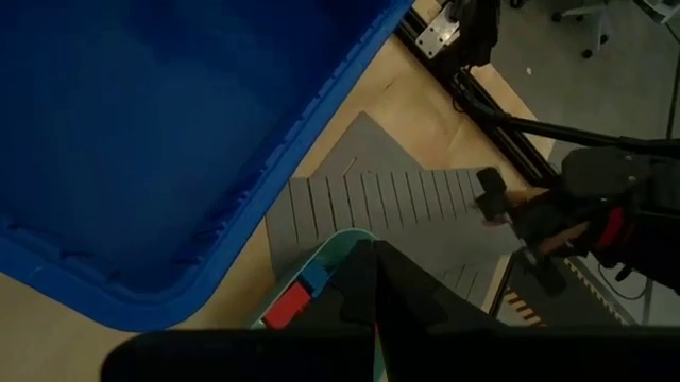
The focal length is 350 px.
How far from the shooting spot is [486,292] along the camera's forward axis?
25.57 inches

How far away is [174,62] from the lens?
1.471 ft

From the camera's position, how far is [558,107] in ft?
7.688

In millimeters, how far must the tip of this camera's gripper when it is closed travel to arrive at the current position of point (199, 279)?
169

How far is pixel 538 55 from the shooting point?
7.797 feet

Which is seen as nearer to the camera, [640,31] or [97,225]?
[97,225]

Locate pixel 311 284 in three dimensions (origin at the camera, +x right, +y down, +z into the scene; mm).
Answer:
(-41, 121, 459)

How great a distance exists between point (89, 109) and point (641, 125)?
3.747 meters

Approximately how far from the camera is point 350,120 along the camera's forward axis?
60.1 centimetres

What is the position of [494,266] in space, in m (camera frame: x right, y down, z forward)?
(0.299, 0.143, 0.675)

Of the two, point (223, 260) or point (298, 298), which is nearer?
point (223, 260)

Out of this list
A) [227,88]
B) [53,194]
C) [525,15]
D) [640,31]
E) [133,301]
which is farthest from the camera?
[640,31]

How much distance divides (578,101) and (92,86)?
2.956 m

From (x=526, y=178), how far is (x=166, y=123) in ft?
2.423

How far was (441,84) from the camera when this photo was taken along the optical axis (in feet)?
2.391

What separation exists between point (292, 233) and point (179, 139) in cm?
19.8

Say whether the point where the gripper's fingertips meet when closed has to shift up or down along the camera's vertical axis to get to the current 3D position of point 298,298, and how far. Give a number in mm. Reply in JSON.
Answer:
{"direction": "down", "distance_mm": 118}

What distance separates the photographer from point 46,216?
1.129 feet

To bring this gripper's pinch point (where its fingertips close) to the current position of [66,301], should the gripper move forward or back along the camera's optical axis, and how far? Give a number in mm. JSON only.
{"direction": "forward", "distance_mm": 88}

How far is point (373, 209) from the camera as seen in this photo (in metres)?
0.578

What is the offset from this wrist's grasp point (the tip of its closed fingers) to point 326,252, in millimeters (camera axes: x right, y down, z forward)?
(-33, 63, 383)

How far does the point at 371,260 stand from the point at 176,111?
430 mm

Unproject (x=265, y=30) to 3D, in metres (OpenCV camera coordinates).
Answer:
(-0.117, -0.248, 0.517)

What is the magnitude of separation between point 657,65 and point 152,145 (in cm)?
450.2

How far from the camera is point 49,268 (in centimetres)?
19.7

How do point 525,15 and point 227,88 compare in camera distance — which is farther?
point 525,15

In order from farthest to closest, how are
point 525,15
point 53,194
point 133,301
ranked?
point 525,15 → point 53,194 → point 133,301
